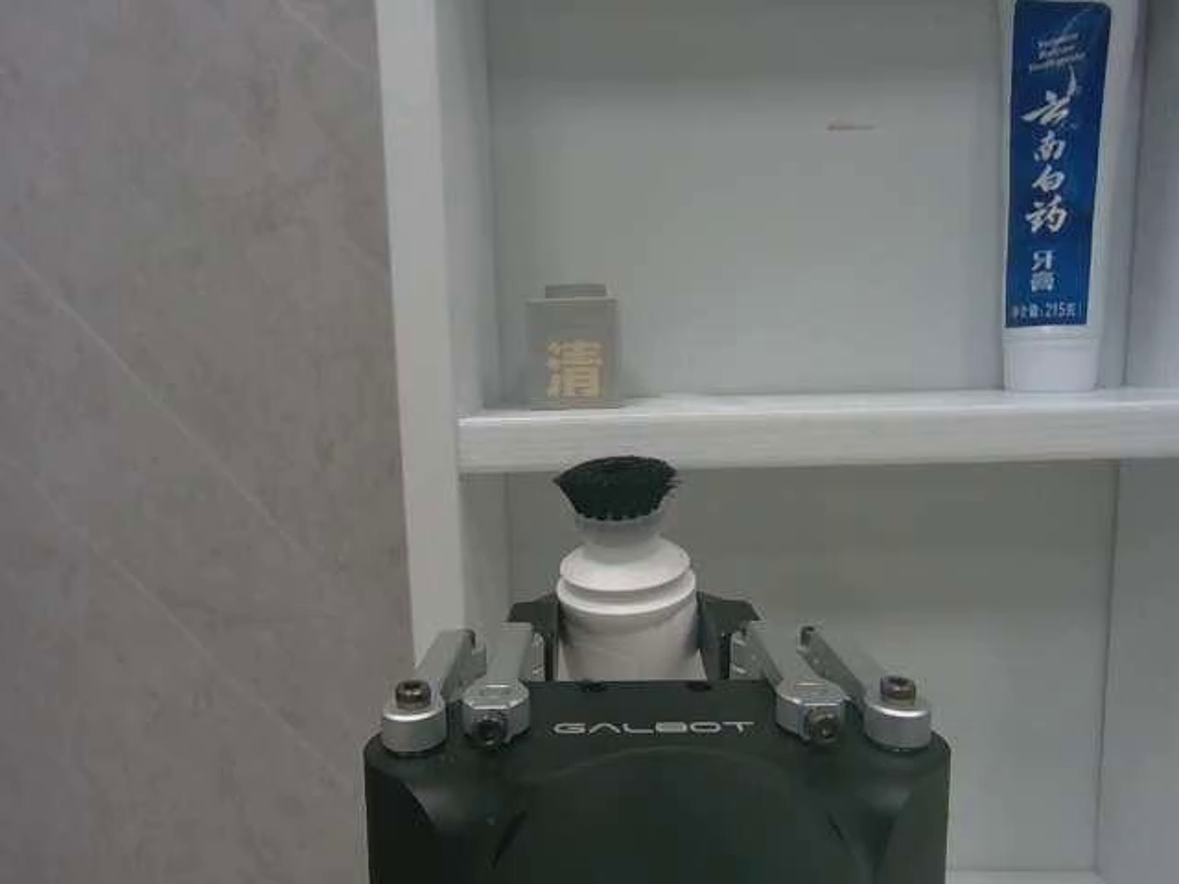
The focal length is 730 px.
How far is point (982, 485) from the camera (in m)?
0.322
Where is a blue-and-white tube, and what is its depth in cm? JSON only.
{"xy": [1054, 194], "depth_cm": 27.4}
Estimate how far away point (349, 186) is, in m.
0.322
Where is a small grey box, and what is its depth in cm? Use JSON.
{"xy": [573, 343], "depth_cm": 26.2}
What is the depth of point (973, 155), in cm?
30.0
